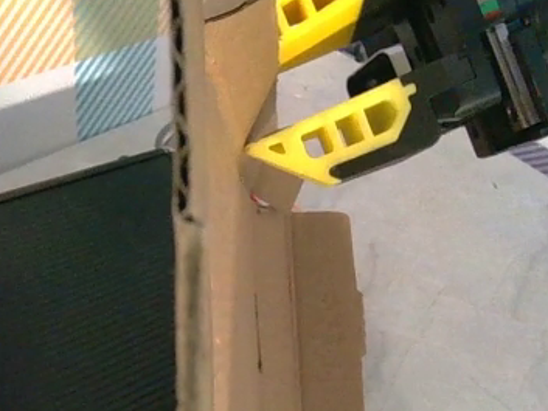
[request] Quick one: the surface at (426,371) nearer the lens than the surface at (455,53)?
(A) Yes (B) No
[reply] B
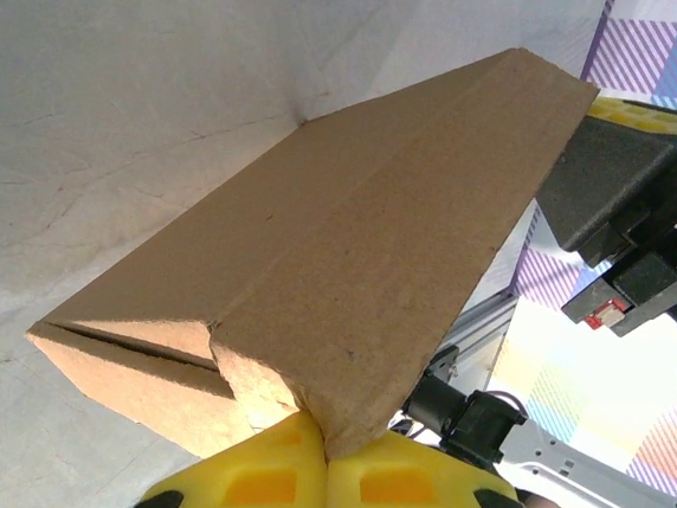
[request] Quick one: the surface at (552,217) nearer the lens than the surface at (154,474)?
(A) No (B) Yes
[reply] B
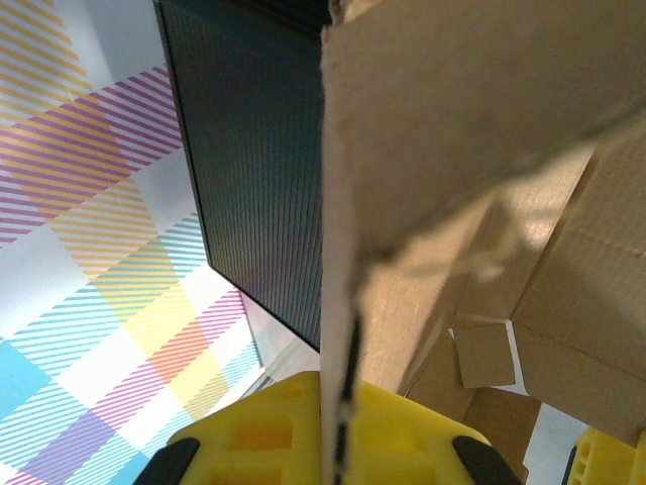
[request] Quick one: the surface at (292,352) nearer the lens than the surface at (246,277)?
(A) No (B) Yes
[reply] A
